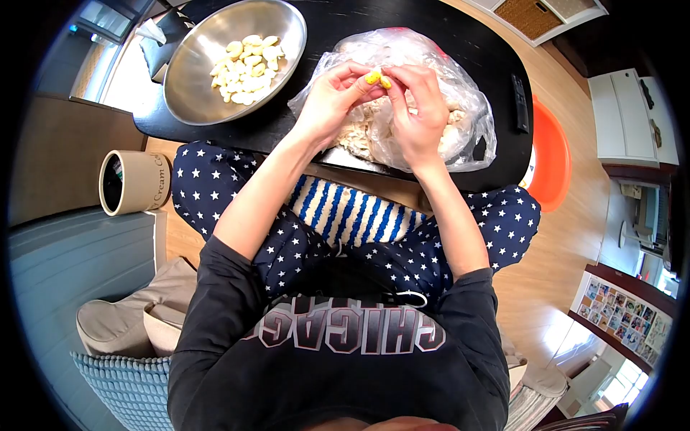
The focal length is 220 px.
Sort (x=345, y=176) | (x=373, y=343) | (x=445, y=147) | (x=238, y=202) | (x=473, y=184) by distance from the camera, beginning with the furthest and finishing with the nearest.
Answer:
(x=345, y=176) > (x=473, y=184) > (x=445, y=147) > (x=238, y=202) > (x=373, y=343)

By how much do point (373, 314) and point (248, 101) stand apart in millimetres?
373

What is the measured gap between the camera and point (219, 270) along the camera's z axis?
0.254 m

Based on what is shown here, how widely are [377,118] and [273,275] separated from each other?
311 millimetres

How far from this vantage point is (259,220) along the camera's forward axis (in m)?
0.270

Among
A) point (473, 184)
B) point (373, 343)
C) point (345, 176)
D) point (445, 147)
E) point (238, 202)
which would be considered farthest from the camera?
point (345, 176)

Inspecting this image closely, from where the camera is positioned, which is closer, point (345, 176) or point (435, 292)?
point (435, 292)

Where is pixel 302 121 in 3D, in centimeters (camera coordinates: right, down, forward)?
(-4.9, -11.4, 22.4)

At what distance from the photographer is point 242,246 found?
0.276 meters

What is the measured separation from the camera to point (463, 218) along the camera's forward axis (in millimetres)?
276

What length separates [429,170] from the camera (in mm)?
248

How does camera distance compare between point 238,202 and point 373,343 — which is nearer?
point 373,343

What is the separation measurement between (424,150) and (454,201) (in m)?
0.089

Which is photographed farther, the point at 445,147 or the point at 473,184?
the point at 473,184

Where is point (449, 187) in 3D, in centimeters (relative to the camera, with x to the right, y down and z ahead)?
(13.3, -4.8, 26.5)

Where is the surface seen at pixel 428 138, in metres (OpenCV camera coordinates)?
(0.084, -0.089, 0.208)

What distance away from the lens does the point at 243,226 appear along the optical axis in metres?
0.264

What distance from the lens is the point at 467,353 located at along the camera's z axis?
202 millimetres

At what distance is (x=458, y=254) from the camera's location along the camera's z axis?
0.968ft

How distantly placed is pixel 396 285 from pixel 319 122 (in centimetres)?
33.7

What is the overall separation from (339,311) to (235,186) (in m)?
0.233

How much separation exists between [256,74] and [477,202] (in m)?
0.471

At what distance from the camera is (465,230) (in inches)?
11.02
